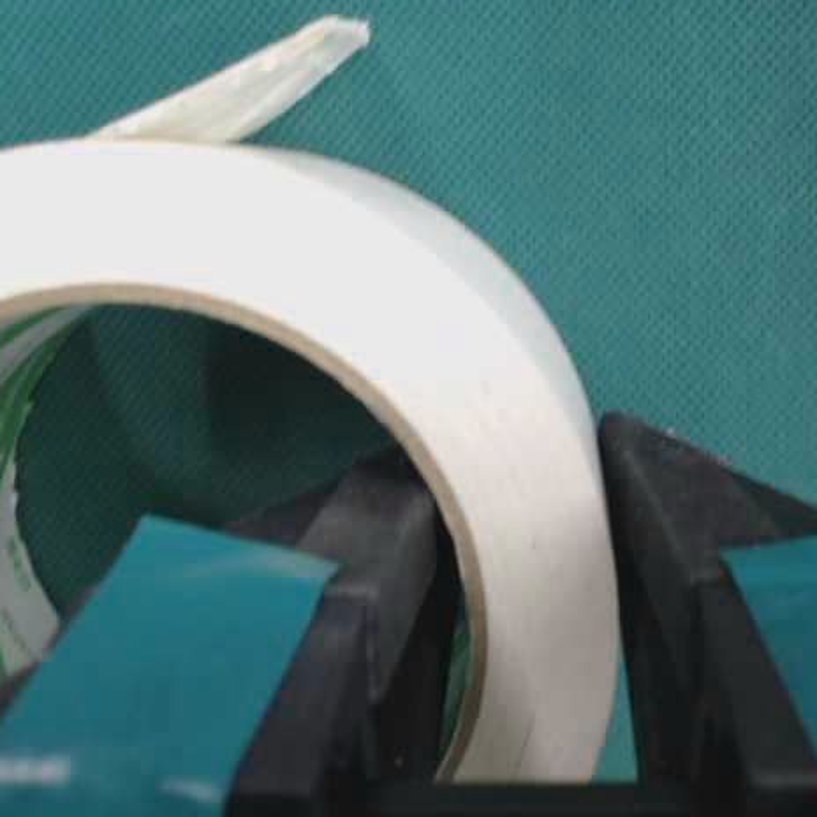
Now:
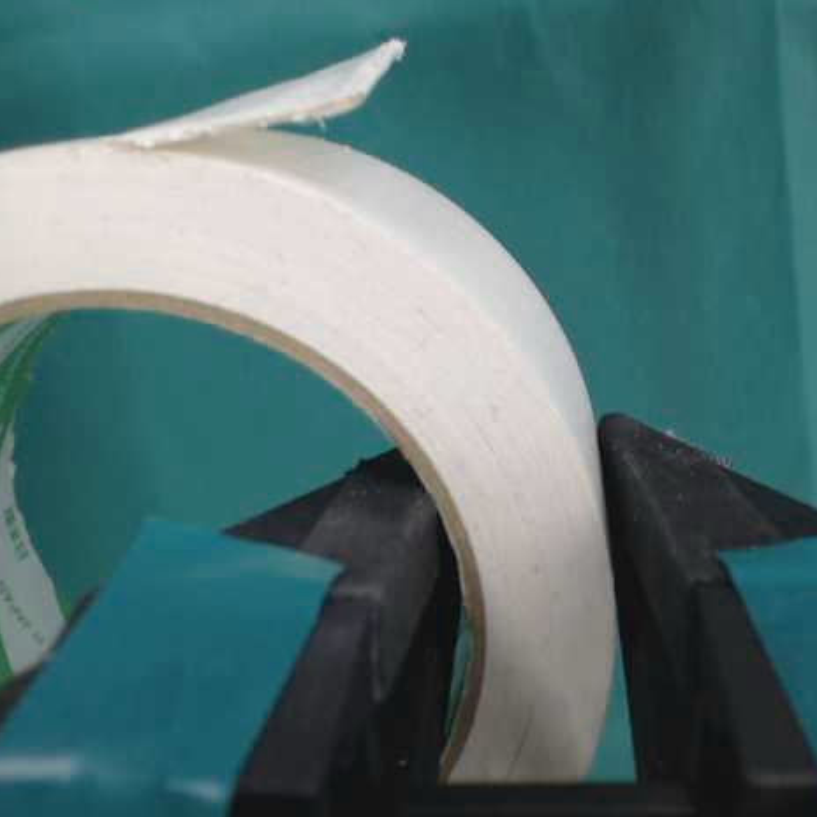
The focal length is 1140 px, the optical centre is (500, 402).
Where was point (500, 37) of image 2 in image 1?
out of view
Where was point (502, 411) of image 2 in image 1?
moved
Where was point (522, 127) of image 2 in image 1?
out of view
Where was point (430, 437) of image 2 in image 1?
moved
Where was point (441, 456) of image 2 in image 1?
moved
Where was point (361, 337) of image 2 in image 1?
moved
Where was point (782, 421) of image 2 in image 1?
out of view
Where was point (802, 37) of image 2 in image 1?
out of view
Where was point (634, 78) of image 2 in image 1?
out of view
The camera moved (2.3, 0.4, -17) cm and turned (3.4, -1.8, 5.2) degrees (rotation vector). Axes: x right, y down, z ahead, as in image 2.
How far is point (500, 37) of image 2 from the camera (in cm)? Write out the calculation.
Same point in image 1: out of view, so can't triangulate
Estimated depth ≈ 32.6 cm
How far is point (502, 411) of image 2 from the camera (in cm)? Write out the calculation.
Same point in image 1: it moved, so can't triangulate
Estimated depth ≈ 11.6 cm
